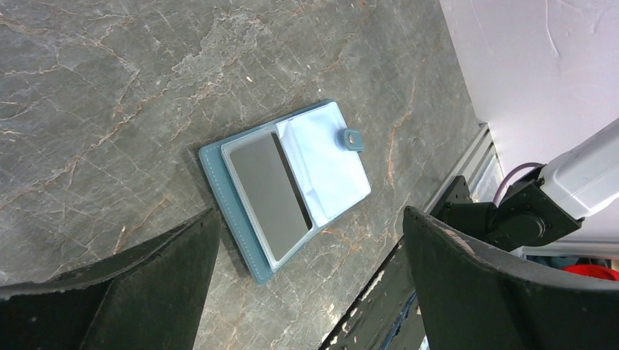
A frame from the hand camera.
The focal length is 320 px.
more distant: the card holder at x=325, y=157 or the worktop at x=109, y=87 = the card holder
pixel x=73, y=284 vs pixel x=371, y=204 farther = pixel x=371, y=204
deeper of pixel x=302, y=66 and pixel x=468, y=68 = pixel x=468, y=68
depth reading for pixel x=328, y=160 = 11.1 inches
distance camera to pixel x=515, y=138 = 24.5 inches
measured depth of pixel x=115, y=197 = 7.0 inches
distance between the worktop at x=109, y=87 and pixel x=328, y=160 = 6.7 inches
